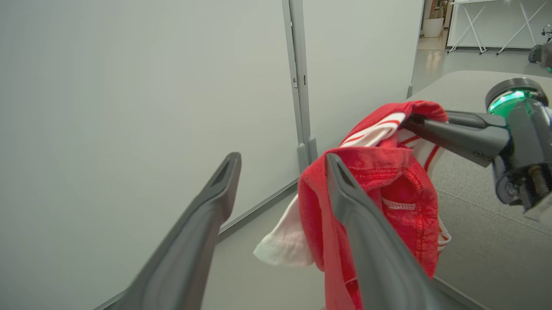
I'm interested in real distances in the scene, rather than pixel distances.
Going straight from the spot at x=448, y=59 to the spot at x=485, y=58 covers 45 centimetres.
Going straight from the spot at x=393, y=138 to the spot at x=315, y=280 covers 62 centimetres.
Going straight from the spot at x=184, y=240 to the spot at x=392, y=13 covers 129 centimetres.
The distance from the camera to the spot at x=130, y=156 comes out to 50 centimetres.
